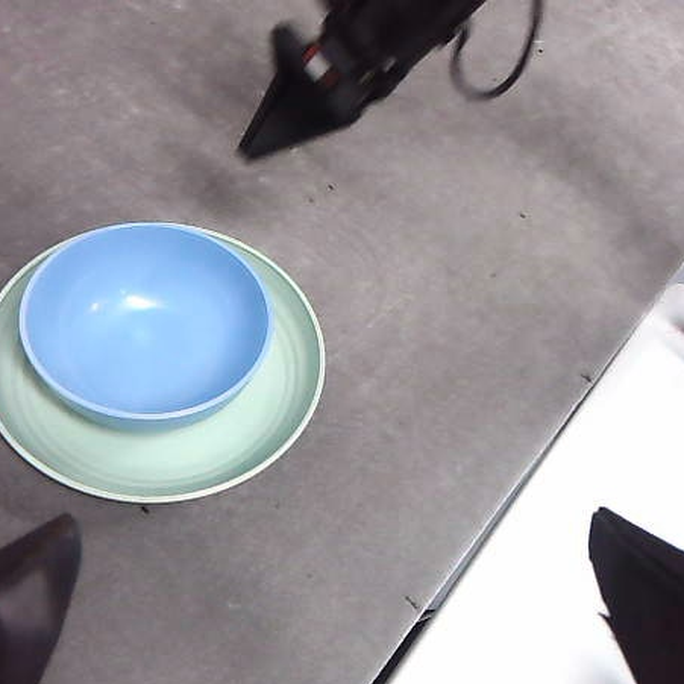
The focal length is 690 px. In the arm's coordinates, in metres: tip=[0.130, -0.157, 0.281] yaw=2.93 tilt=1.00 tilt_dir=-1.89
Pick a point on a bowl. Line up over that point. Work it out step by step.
Bowl: at (143, 319)
Going straight down, the gripper lands: below the picture
Offset right in the picture ≈ -0.088 m
Offset up in the picture ≈ 0.236 m
Picture right, in the arm's axes = (cos(yaw), sin(yaw)) = (cos(2.93), sin(2.93)) = (-0.978, 0.210)
Picture up, in the arm's axes = (-sin(yaw), cos(yaw)) = (-0.210, -0.978)
Move = offset right × picture right + offset up × picture up = -0.088 × (-0.978, 0.210) + 0.236 × (-0.210, -0.978) = (0.037, -0.249) m
Goal = tip + move = (0.130, -0.157) + (0.037, -0.249) = (0.167, -0.406) m
Length of the move = √(0.037² + (-0.249)²) = 0.252 m
Lined up before moving (within 0.02 m)? 0.252 ≥ 0.02, so no
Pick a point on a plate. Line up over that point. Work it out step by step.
Plate: at (251, 440)
Going straight down, the gripper lands: below the picture
Offset right in the picture ≈ -0.014 m
Offset up in the picture ≈ 0.162 m
Picture right, in the arm's axes = (cos(yaw), sin(yaw)) = (cos(2.93), sin(2.93)) = (-0.978, 0.210)
Picture up, in the arm's axes = (-sin(yaw), cos(yaw)) = (-0.210, -0.978)
Move = offset right × picture right + offset up × picture up = -0.014 × (-0.978, 0.210) + 0.162 × (-0.210, -0.978) = (-0.020, -0.161) m
Goal = tip + move = (0.130, -0.157) + (-0.020, -0.161) = (0.110, -0.318) m
Length of the move = √((-0.020)² + (-0.161)²) = 0.162 m
Lined up before moving (within 0.02 m)? 0.162 ≥ 0.02, so no
